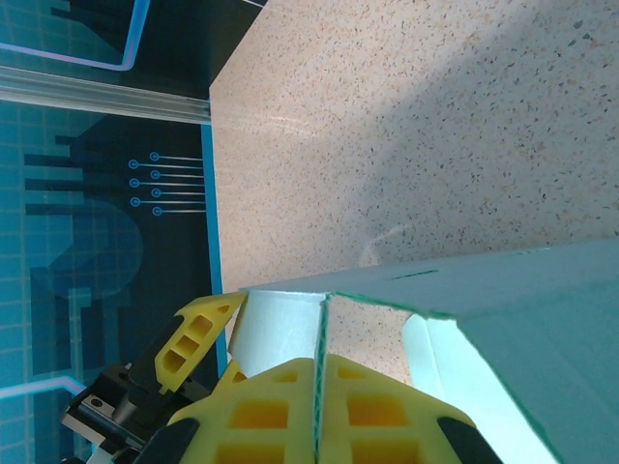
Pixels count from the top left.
Q1. The spot at pixel (130, 29): less than 77 centimetres from camera?
(A) No
(B) Yes
A1. B

Q2. what is distance between the spot at pixel (62, 222) and the spot at pixel (461, 194)
(A) 112.0 centimetres
(B) 66.2 centimetres
A2. B

Q3. Depth ordering question: the spot at pixel (461, 194) in front of the spot at pixel (24, 169) relative to the camera?
(A) Yes
(B) No
A3. A

Q4. Estimate the true distance between the spot at pixel (371, 413) and the spot at pixel (130, 29).
(A) 139.2 centimetres
(B) 641.9 centimetres
(C) 298.9 centimetres
(D) 64.8 centimetres
A4. D

Q5. Check if the spot at pixel (460, 180) is closer to camera than the spot at pixel (62, 222).
(A) Yes
(B) No
A5. A

